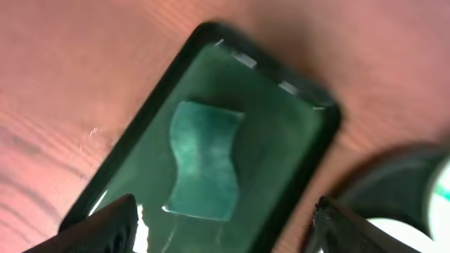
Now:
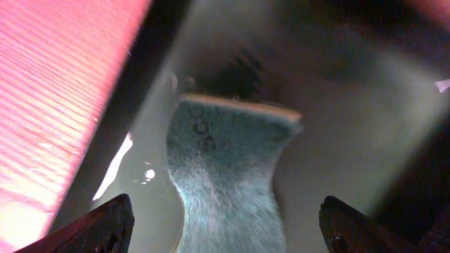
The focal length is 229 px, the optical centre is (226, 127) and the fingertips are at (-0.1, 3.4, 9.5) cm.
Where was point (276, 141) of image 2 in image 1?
[230, 124]
